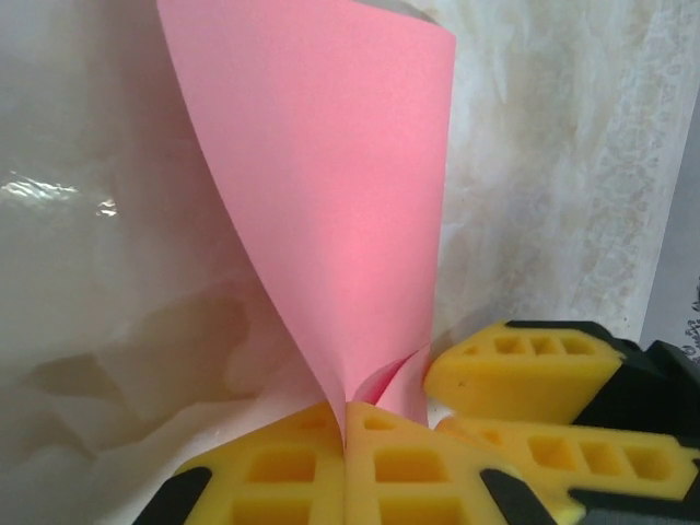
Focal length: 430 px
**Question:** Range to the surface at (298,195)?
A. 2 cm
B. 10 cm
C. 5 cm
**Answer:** B. 10 cm

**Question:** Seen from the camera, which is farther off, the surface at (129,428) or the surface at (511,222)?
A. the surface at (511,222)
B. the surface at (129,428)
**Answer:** A. the surface at (511,222)

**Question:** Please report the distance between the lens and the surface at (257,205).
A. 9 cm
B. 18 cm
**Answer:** A. 9 cm

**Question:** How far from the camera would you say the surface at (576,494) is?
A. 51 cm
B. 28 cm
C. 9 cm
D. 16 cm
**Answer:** C. 9 cm

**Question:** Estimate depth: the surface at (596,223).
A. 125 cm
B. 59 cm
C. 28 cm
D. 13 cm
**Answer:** C. 28 cm

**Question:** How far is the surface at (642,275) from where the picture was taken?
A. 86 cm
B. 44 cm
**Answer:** B. 44 cm

